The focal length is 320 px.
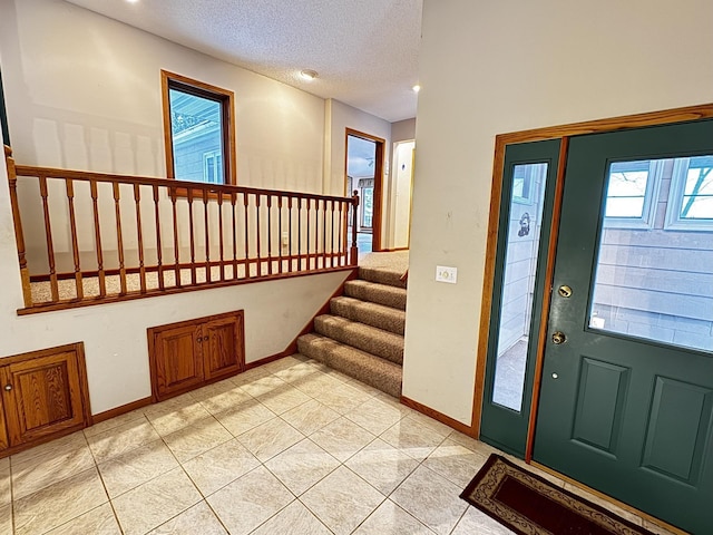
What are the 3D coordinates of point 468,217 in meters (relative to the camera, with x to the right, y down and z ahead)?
(0.76, -0.34, 2.18)

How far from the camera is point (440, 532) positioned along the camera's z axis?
1592 mm

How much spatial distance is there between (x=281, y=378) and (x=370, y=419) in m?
1.05

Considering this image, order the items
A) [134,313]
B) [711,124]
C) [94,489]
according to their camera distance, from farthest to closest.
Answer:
[134,313] > [94,489] > [711,124]

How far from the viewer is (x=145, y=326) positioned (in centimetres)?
254

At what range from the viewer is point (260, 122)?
4.18m

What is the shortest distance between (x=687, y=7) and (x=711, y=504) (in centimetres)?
227

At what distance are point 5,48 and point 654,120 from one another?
4.46 meters

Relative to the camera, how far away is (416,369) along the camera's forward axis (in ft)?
8.52

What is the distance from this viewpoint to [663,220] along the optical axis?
1.59 meters

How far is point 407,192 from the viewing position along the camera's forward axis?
6391 mm

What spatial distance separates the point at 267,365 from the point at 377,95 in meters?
3.92

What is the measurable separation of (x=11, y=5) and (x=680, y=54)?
4.48 m

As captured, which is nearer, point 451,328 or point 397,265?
point 451,328

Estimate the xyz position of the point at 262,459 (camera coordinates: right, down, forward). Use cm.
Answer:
(-60, 122, 205)

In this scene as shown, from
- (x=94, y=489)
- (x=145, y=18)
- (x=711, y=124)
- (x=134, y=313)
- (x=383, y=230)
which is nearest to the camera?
(x=711, y=124)

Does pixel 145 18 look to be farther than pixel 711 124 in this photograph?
Yes

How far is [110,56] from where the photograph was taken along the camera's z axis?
3.04 metres

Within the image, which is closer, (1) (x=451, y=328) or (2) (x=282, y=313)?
(1) (x=451, y=328)

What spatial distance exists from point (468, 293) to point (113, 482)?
2.44 m

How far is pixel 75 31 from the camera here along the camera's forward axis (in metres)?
2.84

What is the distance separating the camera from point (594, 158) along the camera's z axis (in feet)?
5.58

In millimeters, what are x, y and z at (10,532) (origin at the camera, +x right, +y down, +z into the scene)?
(-1645, 1258, 1534)
